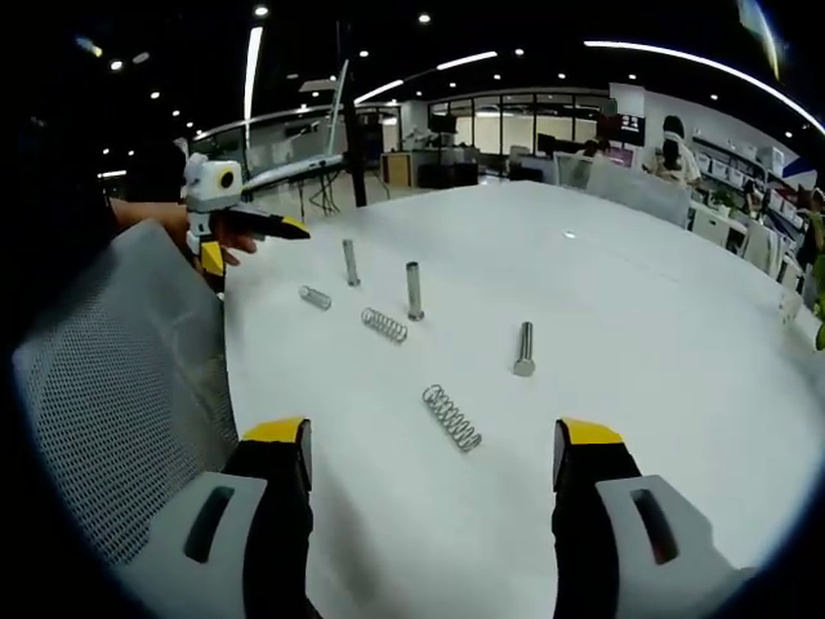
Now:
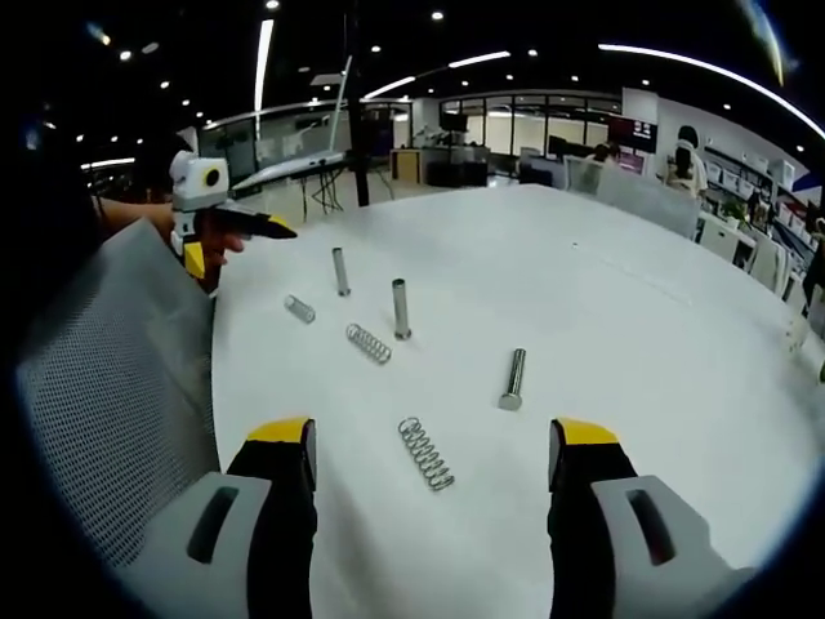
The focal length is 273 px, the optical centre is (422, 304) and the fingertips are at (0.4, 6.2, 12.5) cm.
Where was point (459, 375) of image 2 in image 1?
[473, 348]
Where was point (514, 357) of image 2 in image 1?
[523, 329]
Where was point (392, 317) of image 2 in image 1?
[405, 300]
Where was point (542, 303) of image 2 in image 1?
[542, 284]
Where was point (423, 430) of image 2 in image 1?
[446, 395]
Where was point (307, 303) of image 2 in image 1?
[323, 292]
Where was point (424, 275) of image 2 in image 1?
[430, 264]
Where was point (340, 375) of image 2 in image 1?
[360, 355]
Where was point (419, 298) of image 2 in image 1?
[430, 282]
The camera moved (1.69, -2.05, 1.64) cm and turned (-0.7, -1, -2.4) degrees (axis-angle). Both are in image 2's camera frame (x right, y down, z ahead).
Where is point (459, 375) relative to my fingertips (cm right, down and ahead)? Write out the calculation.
Match in image 1: (473, 348)
Lens distortion: small
Without the rotation = (473, 348) rotated by (0.7, 1, 2.4) degrees = (476, 347)
Shift in y = 347 - 375 = -28 px
Pixels from centre = 347 - 304 = 43 px
Depth = (focal length × move down - pixels from centre × move ahead) / shift = (273 × (-2.05) - 43 × 1.64) / (-28) = (-559.65 - 70.52) / (-28) = -630.17 / (-28) = 22.5 cm
Right of the camera ≈ 3.1 cm
Down from the camera ≈ 6.1 cm
From the fingertips = (right, down, depth) - fingertips = (3.1, 6.1, 22.5) - (0.4, 6.2, 12.5) = (2.7, -0.1, 10.0) cm
Between the fingers? no
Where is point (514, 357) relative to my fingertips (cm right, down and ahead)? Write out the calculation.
Match in image 1: (523, 329)
Lens distortion: small
Without the rotation = (523, 329) rotated by (0.7, 1, 2.4) degrees = (527, 330)
Shift in y = 330 - 357 = -27 px
Pixels from centre = 330 - 304 = 26 px
Depth = (focal length × move down - pixels from centre × move ahead) / shift = (273 × (-2.05) - 26 × 1.64) / (-27) = (-559.65 - 42.64) / (-27) = -602.29 / (-27) = 22.3 cm
Right of the camera ≈ 7.9 cm
Down from the camera ≈ 4.5 cm
From the fingertips = (right, down, depth) - fingertips = (7.9, 4.5, 22.3) - (0.4, 6.2, 12.5) = (7.5, -1.7, 9.8) cm
Between the fingers? no
